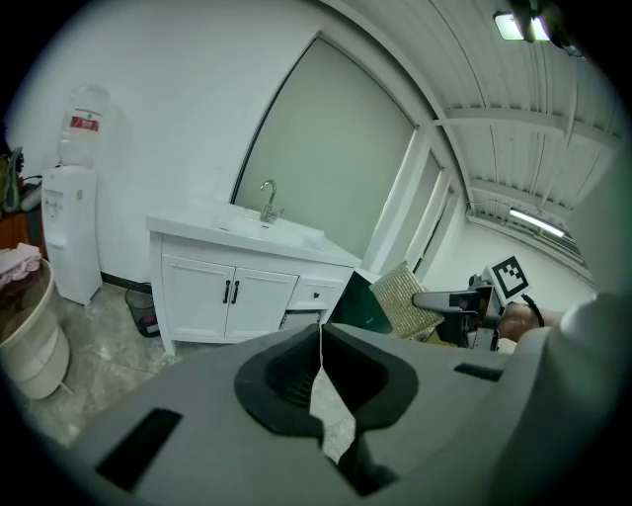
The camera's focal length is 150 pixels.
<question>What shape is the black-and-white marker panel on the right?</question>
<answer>Roughly square</answer>
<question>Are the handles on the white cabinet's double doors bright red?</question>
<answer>No, the handles on the cabinet's double doors are black.</answer>
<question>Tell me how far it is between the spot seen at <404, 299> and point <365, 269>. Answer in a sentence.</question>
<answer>The spot seen at <404, 299> and point <365, 269> are 174.3 centimetres apart.</answer>
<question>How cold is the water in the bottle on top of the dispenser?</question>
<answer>The photo can't show the water's temperature, so I can't tell.</answer>
